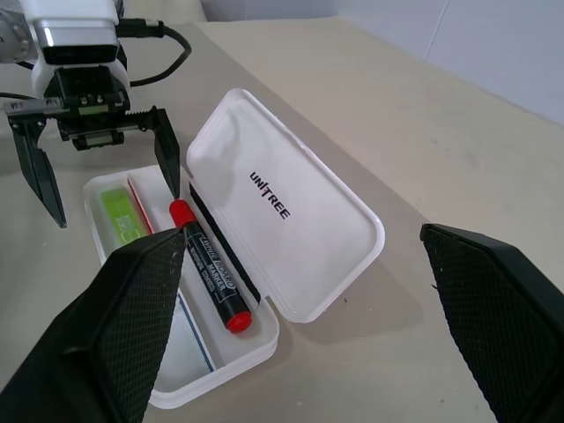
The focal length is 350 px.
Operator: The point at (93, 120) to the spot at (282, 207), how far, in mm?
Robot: 158 mm
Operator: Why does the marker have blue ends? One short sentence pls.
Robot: The marker's ends are red, not blue.
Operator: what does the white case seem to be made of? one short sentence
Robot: It looks like smooth, rigid plastic.
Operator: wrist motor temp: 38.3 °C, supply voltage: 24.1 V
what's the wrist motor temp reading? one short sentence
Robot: The wrist motor temperature reads 38.3 °C.
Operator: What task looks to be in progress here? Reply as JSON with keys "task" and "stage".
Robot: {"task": "handling a small white case of stationery with robot grippers", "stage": "case open, nothing gripped yet"}
